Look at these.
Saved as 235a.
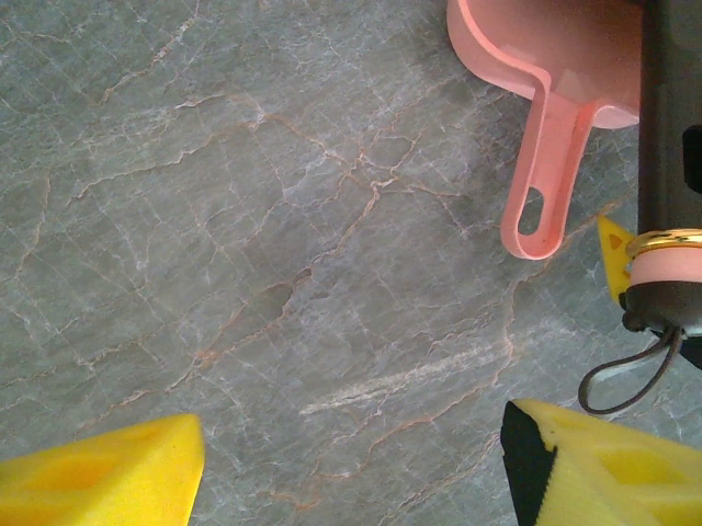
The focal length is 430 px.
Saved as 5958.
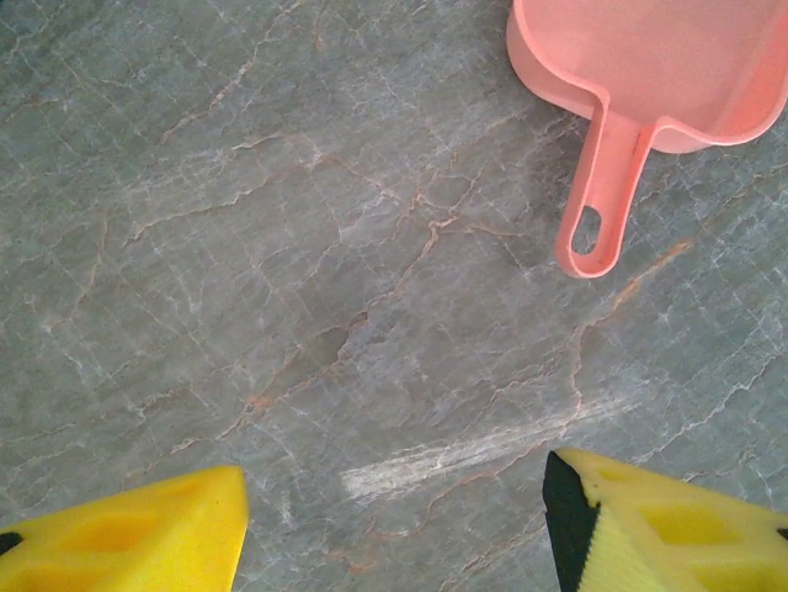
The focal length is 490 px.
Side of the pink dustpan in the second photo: right.
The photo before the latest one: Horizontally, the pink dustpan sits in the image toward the right.
